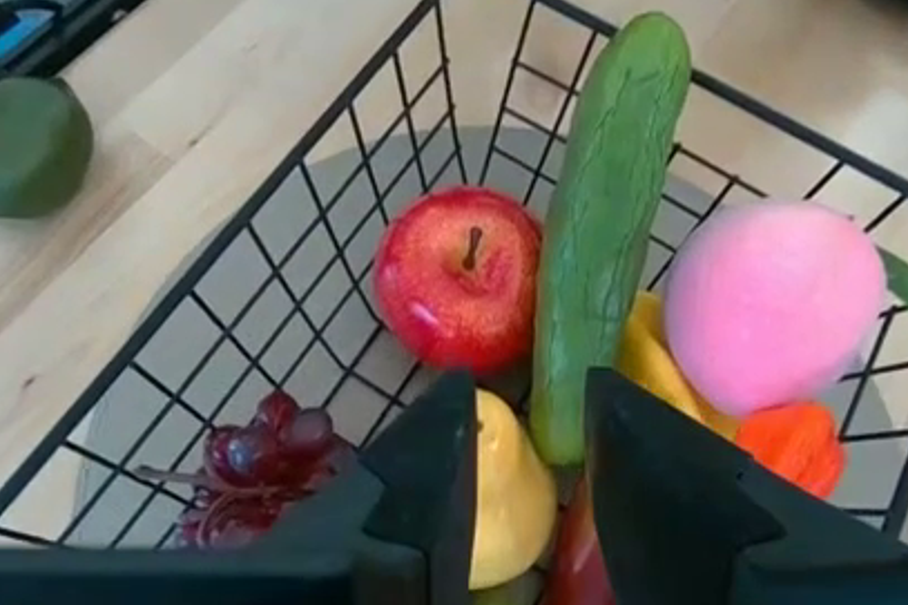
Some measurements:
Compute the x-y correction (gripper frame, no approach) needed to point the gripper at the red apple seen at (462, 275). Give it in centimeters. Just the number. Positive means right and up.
[-0.4, -3.9]

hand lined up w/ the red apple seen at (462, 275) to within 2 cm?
No.

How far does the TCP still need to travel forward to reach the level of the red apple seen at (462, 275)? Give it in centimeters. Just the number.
18.0

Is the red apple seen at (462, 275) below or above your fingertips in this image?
Above.

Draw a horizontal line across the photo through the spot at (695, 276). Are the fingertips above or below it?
Below.

